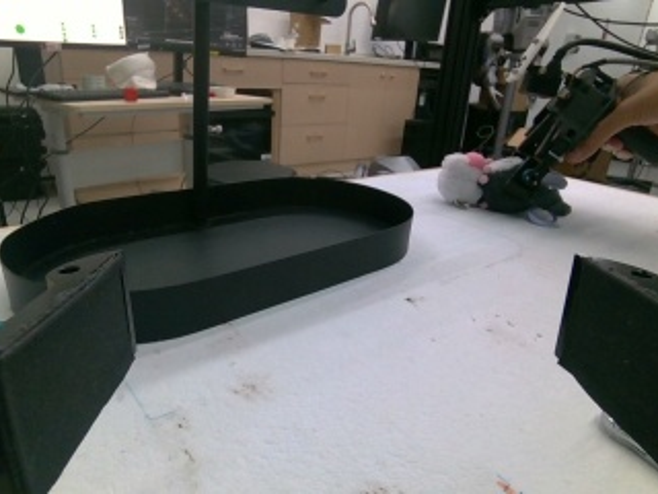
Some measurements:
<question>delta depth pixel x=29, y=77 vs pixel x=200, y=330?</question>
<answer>From the camera, pixel x=29, y=77 is more distant than pixel x=200, y=330 by 1216 mm.</answer>
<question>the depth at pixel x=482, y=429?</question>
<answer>The distance between the lens and pixel x=482, y=429 is 186 mm.</answer>
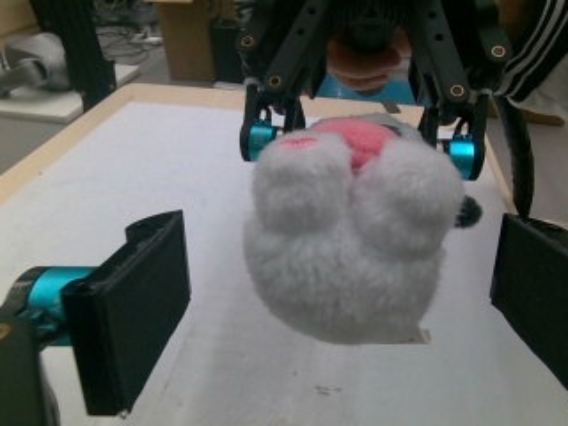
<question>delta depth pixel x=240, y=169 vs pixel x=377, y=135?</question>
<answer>From the camera, pixel x=240, y=169 is more distant than pixel x=377, y=135 by 347 mm.</answer>
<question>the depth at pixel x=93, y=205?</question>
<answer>The distance between the lens and pixel x=93, y=205 is 395 mm.</answer>
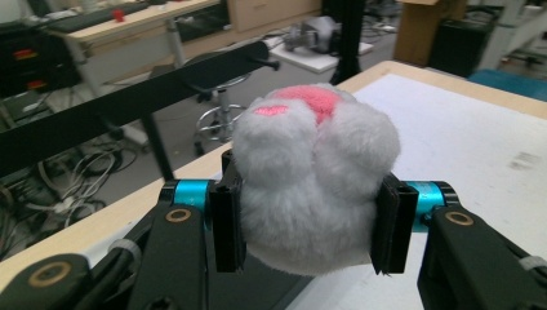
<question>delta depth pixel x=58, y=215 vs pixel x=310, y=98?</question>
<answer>From the camera, pixel x=58, y=215 is more distant than pixel x=310, y=98 by 1127 mm.</answer>
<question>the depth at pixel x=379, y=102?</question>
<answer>The distance between the lens and pixel x=379, y=102 is 537 mm.</answer>
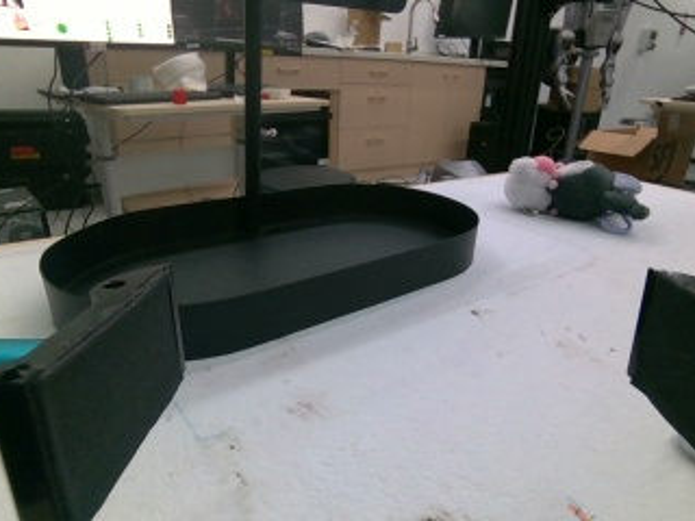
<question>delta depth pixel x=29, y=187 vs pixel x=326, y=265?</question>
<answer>From the camera, pixel x=29, y=187 is more distant than pixel x=326, y=265 by 2033 mm.</answer>
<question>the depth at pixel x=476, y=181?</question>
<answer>The distance between the lens and pixel x=476, y=181 is 595 mm.</answer>
